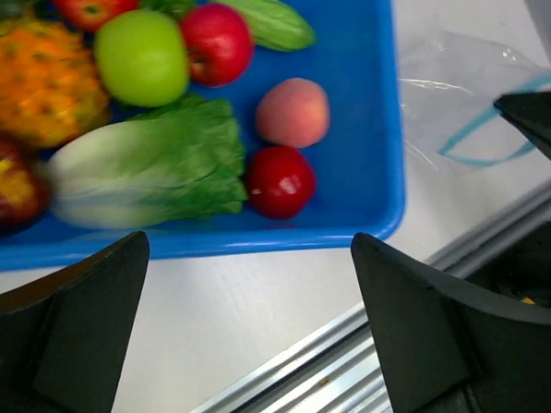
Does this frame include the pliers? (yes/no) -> no
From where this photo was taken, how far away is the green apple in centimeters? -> approximately 28.4 centimeters
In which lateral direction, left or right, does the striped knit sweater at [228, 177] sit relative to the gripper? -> This photo doesn't show any striped knit sweater.
